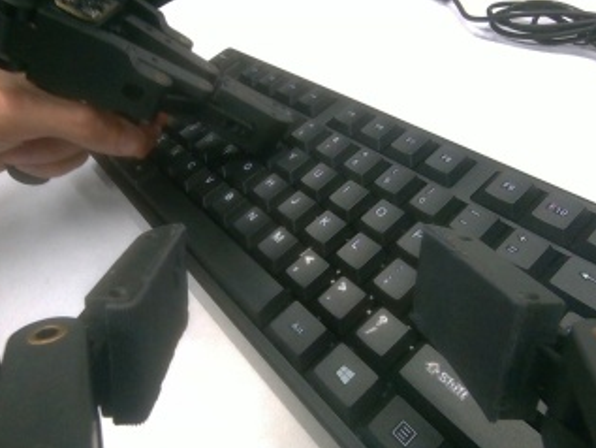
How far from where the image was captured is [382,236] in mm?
165

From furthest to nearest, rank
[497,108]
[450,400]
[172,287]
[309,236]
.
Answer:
1. [497,108]
2. [309,236]
3. [450,400]
4. [172,287]

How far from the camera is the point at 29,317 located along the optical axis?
0.651 ft

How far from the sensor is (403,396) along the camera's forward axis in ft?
0.433

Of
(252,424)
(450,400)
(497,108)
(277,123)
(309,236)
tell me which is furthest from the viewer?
(497,108)

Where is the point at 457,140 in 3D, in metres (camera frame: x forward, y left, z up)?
(0.220, -0.083, 0.044)

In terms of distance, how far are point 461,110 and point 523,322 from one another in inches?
7.52

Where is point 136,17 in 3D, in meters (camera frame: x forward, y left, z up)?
(0.186, 0.076, 0.097)

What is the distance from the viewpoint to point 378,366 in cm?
13.7

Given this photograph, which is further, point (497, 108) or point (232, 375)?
point (497, 108)

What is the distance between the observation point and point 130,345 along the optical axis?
6.5 centimetres

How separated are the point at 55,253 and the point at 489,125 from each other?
25.0cm

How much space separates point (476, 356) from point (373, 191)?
11.3 cm

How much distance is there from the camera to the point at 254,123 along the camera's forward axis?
0.656 ft

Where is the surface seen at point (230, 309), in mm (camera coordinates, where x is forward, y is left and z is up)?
(164, 28, -35)

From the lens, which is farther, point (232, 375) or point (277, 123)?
point (277, 123)

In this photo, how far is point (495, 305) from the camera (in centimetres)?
7.3

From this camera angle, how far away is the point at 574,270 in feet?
0.465

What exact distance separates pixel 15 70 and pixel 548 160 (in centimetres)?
23.7

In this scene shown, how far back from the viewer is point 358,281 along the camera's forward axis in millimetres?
158

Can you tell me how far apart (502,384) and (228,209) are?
14.1 cm

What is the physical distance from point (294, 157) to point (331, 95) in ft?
0.170
